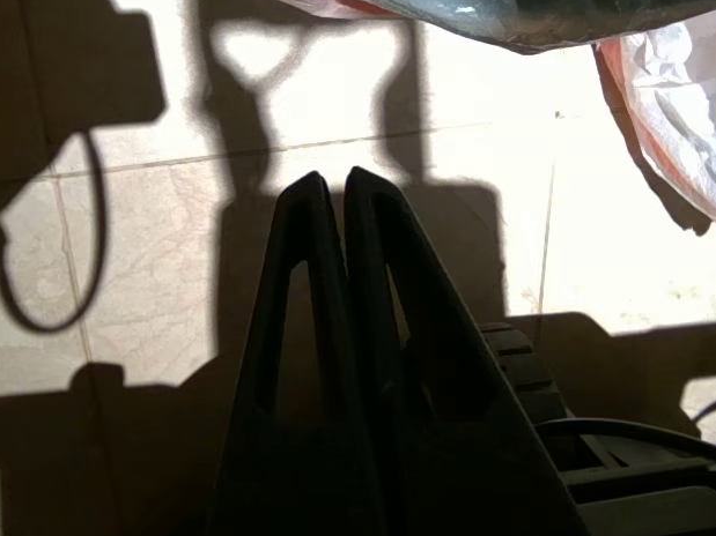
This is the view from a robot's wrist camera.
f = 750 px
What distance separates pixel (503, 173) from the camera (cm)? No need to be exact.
48 cm

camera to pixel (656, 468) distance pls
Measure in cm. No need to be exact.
36 cm

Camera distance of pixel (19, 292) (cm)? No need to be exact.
42 cm

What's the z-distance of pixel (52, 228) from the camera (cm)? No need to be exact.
41 cm

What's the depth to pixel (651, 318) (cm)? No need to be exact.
56 cm

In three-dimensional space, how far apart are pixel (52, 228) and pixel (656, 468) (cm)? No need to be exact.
33 cm

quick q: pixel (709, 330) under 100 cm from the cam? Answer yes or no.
yes

